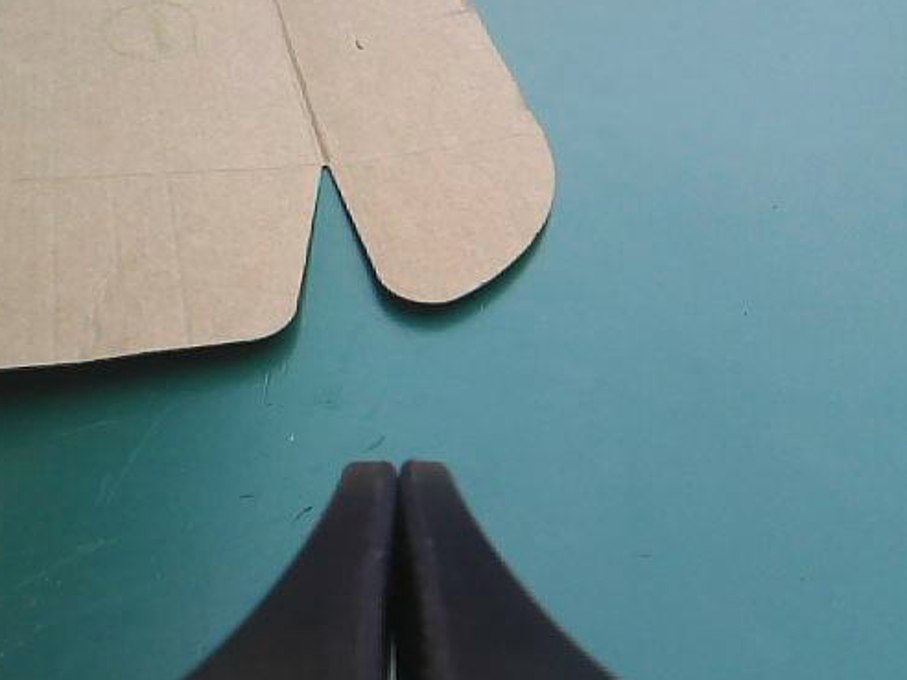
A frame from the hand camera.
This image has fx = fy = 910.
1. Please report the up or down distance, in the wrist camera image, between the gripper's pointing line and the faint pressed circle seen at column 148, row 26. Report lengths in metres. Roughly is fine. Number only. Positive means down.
-0.03
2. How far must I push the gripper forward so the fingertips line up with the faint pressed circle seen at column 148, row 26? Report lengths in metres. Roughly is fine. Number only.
0.36
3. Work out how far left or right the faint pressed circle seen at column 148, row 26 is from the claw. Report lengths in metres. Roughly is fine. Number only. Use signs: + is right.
-0.12
